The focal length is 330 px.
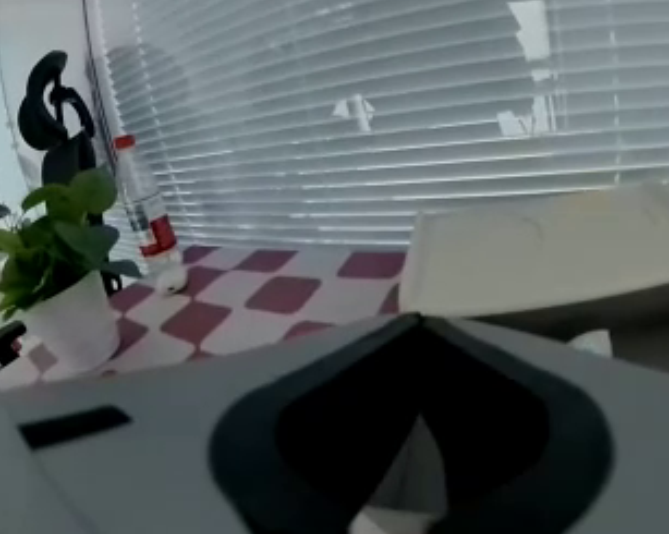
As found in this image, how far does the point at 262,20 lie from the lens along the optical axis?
376 mm

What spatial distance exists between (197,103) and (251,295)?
333mm

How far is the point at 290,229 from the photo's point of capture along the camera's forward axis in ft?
1.798

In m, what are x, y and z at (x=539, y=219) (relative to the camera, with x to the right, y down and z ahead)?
(0.179, -0.034, 0.253)

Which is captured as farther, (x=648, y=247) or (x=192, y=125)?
(x=192, y=125)

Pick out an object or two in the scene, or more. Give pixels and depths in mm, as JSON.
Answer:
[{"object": "white scrap", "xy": [593, 341], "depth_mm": 180}]

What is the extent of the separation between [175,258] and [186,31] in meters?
0.375

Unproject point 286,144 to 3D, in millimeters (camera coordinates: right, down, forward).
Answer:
(-75, -172, 467)

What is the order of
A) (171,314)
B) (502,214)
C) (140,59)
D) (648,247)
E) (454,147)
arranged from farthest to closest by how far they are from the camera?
(140,59), (171,314), (454,147), (502,214), (648,247)

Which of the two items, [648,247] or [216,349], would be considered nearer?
[648,247]

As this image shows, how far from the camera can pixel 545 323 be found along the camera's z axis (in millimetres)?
199

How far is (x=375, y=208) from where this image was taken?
0.446 meters

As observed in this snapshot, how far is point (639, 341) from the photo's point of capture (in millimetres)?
184

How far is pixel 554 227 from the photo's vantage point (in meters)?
0.236

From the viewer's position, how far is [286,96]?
16.69 inches

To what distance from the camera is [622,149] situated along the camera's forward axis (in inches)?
9.76

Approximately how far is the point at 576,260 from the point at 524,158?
169 millimetres

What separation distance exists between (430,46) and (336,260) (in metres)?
0.307
